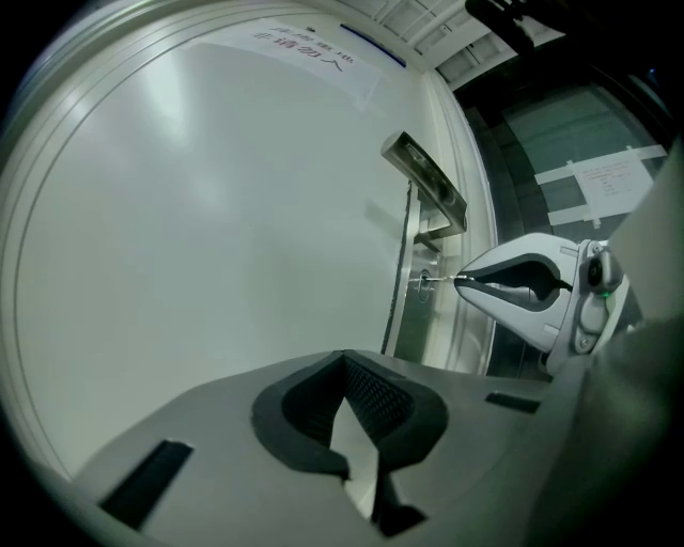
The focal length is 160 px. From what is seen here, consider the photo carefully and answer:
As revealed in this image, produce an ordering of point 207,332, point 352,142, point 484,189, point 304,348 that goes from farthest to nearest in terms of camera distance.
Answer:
1. point 484,189
2. point 352,142
3. point 304,348
4. point 207,332

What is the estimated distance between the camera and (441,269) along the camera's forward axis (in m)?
0.203

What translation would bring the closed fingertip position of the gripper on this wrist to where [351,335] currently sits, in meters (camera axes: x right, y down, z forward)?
(-0.001, 0.005, 0.031)

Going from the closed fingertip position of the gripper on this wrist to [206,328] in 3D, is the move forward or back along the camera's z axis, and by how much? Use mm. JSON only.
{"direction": "back", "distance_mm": 21}

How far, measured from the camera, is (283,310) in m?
0.116

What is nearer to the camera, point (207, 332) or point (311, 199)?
point (207, 332)

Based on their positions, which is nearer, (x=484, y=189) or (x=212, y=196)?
(x=212, y=196)

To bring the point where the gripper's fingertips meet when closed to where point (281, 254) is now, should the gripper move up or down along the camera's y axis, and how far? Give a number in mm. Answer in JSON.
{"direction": "up", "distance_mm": 67}

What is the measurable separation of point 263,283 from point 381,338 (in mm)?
123

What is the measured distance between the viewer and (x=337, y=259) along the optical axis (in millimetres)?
140

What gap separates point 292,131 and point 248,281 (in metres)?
0.147

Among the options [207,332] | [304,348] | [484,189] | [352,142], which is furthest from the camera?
[484,189]

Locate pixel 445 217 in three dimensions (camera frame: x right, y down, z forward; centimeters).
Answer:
(11.5, -6.2, 16.1)

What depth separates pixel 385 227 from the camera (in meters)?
0.170

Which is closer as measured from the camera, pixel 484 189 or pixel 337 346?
pixel 337 346

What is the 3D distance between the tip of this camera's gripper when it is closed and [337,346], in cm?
3.0

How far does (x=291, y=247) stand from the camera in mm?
122

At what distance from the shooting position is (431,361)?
0.588 feet

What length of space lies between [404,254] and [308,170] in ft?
0.435

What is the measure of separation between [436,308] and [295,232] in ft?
0.629

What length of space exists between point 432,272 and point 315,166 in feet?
0.586

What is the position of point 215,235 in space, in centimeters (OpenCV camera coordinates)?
(-9.1, -2.6, 9.5)

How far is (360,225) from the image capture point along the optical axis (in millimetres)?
155

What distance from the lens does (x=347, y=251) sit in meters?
0.145

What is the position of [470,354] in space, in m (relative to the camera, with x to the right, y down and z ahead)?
(0.186, 0.121, 0.186)

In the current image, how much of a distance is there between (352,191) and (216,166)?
0.407 feet

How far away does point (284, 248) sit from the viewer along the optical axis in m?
0.119
